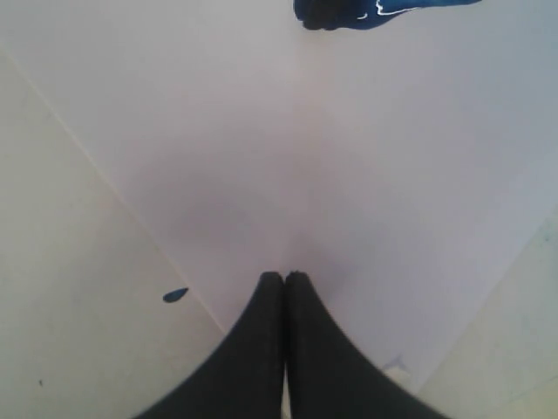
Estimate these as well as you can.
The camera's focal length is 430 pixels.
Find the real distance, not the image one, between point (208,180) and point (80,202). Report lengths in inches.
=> 1.5 inches
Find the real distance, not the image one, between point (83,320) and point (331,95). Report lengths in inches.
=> 4.3 inches
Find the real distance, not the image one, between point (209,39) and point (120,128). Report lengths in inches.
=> 1.8 inches
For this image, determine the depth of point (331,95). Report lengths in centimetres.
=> 16.1 centimetres
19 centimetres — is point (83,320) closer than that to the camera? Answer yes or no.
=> yes
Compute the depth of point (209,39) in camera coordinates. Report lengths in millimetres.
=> 151 millimetres
